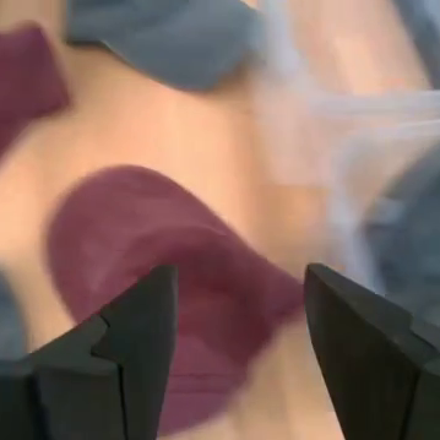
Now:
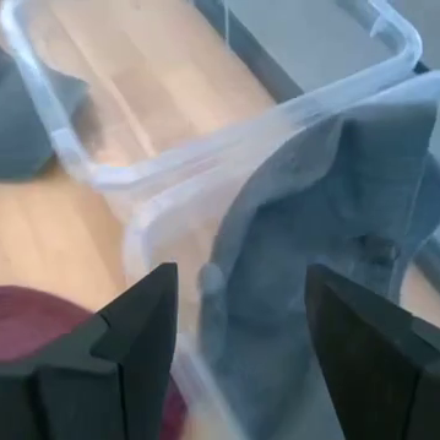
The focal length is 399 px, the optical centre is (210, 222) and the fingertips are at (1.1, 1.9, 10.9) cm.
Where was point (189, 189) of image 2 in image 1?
[384, 133]
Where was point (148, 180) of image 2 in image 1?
[349, 116]
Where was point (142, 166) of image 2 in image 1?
[349, 100]
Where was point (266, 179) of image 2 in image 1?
out of view
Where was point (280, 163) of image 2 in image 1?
out of view
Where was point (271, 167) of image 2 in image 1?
out of view
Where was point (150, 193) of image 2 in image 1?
[345, 127]
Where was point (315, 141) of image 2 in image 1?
out of view
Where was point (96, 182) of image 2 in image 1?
[308, 102]
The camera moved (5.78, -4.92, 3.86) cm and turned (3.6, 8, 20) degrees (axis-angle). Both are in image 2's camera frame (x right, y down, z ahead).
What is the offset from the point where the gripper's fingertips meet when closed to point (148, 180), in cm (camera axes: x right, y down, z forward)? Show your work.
Match in image 1: (349, 116)
Lens distortion: small
With the camera's turn undone = (349, 116) rotated by (-3.6, -8, -20) degrees = (251, 115)
Disparity in x = 251 − 148 = 103 px
Pixels from centre = 251 − 210 = 41 px
Depth = (focal length × move right − pixels from centre × move ahead) ÷ disparity = (399 × 5.78 − 41 × 3.86) ÷ 103 = (2306.22 − 158.26) ÷ 103 = 2147.96 ÷ 103 = 20.9 cm
Right of the camera = (x − centre x) × depth ÷ focal length = (148 − 210) × 20.9 ÷ 399 = -3.2 cm
Down from the camera = (y − centre y) × depth ÷ focal length = (180 − 222) × 20.9 ÷ 399 = -2.2 cm
Offset = (right, down, depth) − fingertips = (-3.2, -2.2, 20.9) − (1.1, 1.9, 10.9) = (-4.3, -4.1, 10.0) cm
Between the fingers? no
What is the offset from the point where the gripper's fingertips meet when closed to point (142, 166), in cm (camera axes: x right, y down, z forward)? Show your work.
Match in image 1: (349, 100)
Lens distortion: small
With the camera's turn undone = (349, 100) rotated by (-3.6, -8, -20) degrees = (245, 101)
Disparity in x = 245 − 142 = 103 px
Pixels from centre = 245 − 210 = 35 px
Depth = (focal length × move right − pixels from centre × move ahead) ÷ disparity = (399 × 5.78 − 35 × 3.86) ÷ 103 = (2306.22 − 135.1) ÷ 103 = 2171.12 ÷ 103 = 21.1 cm
Right of the camera = (x − centre x) × depth ÷ focal length = (142 − 210) × 21.1 ÷ 399 = -3.6 cm
Down from the camera = (y − centre y) × depth ÷ focal length = (166 − 222) × 21.1 ÷ 399 = -3.0 cm
Offset = (right, down, depth) − fingertips = (-3.6, -3.0, 21.1) − (1.1, 1.9, 10.9) = (-4.7, -4.9, 10.2) cm
Between the fingers? no
